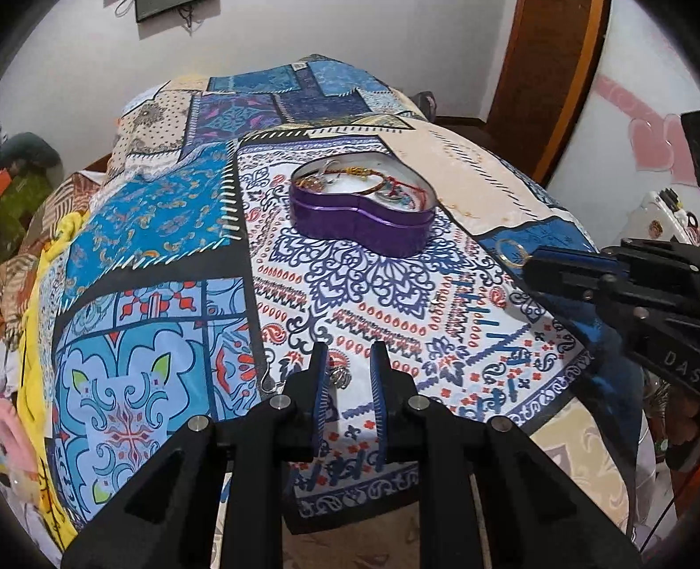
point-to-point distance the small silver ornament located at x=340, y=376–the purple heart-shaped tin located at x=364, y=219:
95 millimetres
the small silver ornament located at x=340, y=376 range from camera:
129 millimetres
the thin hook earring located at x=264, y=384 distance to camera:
131 millimetres
